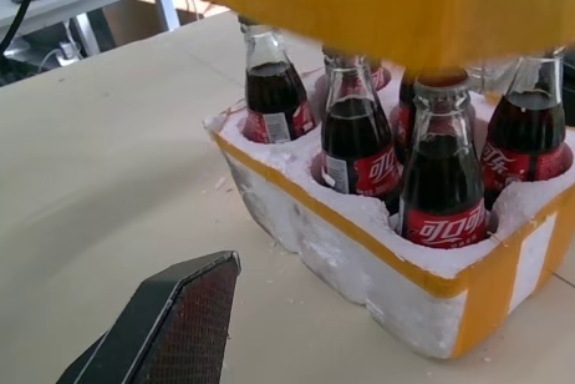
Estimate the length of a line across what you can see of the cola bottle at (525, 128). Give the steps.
True span ≈ 4.6 cm
Endpoints: (488, 132), (564, 125)
Span in the image = √((564 - 488)² + (132 - 125)²) = 76 px
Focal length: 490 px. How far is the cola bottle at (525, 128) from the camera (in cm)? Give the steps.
Distance = focal length × true span / span in the image = 490 × 4.6 / 76 = 29.7 cm
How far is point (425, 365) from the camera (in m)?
0.329
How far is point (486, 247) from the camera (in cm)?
26.8
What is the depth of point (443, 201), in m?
0.260
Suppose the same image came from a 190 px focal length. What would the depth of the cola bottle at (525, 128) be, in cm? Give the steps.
Distance = focal length × true span / span in the image = 190 × 4.6 / 76 = 11.5 cm
